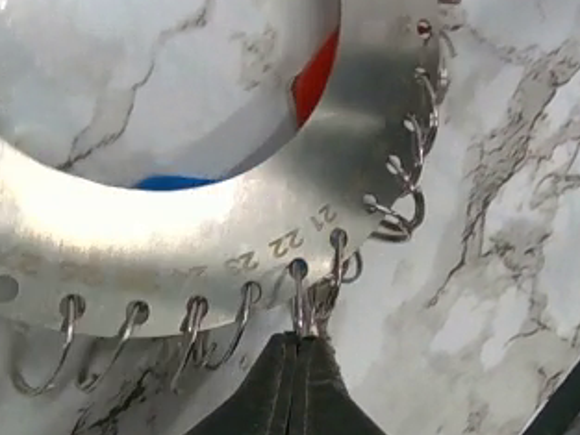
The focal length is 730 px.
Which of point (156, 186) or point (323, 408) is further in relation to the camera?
point (156, 186)

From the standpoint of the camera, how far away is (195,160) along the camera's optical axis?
163 mm

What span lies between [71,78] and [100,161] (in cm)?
1.7

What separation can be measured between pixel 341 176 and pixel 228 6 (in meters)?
0.046

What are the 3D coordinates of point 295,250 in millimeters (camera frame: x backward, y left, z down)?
(-158, -1, 7)

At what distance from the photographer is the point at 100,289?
13.9 cm

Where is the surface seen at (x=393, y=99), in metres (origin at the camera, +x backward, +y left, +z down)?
(-0.171, -0.025, -0.028)

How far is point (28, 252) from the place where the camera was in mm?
134

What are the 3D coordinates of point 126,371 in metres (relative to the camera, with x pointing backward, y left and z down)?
(-0.155, 0.035, 0.033)

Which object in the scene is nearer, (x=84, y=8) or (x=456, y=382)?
(x=84, y=8)

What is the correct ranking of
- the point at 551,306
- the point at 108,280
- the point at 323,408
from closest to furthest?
the point at 323,408, the point at 108,280, the point at 551,306

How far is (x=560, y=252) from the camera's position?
232 mm

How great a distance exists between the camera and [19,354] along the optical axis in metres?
0.143

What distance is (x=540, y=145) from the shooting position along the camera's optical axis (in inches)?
8.86

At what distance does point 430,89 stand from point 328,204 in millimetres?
38

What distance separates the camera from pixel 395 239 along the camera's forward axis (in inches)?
7.62

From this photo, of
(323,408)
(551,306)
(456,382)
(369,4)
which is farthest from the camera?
(551,306)

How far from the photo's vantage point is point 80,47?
0.150 m

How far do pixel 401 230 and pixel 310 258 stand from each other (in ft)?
0.141

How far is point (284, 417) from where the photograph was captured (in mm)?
99

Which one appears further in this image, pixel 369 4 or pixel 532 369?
pixel 532 369

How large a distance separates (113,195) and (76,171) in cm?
1.1
